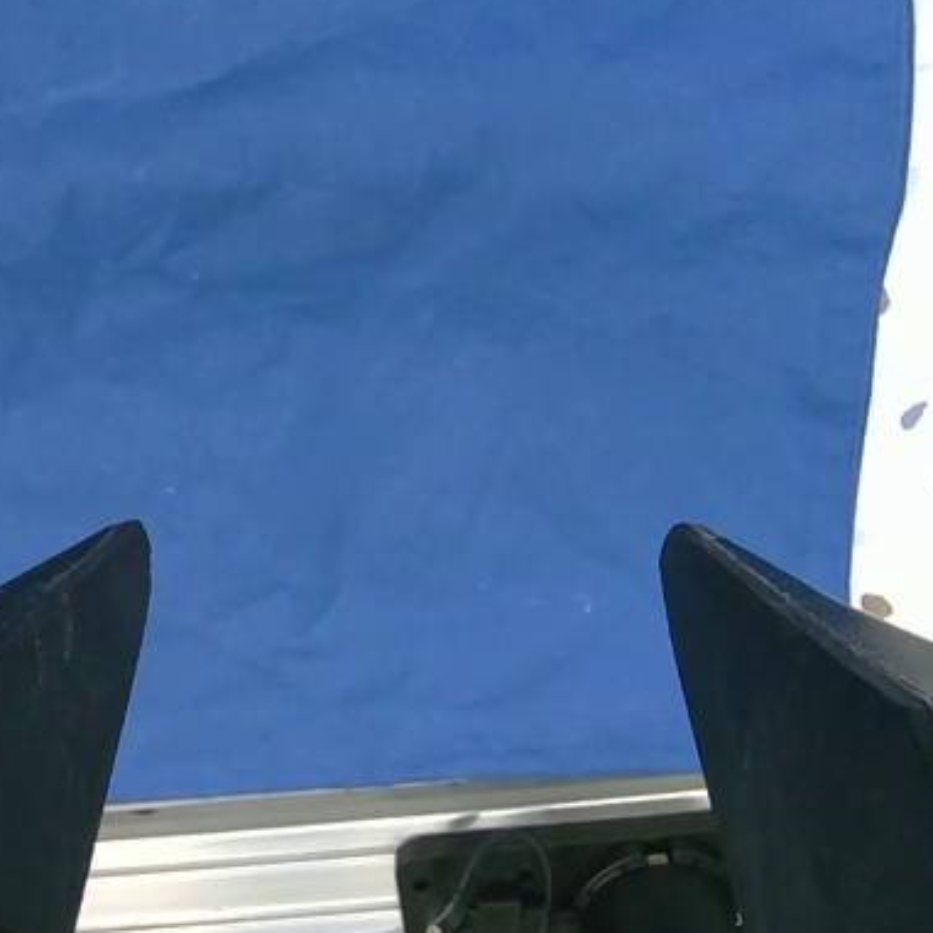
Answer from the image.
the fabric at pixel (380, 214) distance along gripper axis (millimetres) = 143
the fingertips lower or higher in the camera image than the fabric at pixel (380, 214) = lower
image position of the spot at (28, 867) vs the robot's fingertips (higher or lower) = lower
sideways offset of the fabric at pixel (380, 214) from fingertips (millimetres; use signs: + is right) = -8
